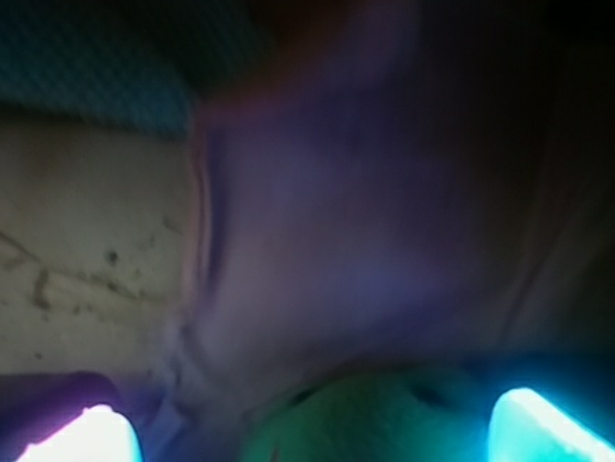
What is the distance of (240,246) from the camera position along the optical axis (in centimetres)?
10.4

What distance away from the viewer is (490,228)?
102 millimetres

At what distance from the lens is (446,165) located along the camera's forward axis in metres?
0.102

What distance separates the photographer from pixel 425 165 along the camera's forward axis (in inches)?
4.01

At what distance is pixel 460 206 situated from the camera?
102 millimetres
